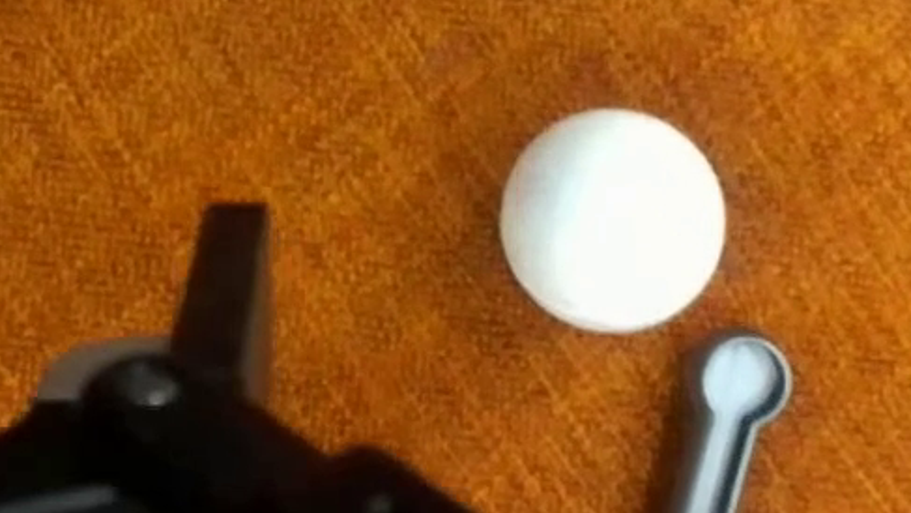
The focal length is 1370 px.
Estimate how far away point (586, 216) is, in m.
0.230
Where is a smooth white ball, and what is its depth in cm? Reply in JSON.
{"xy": [616, 219], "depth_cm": 22.9}
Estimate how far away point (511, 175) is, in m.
0.239
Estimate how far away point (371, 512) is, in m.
0.092
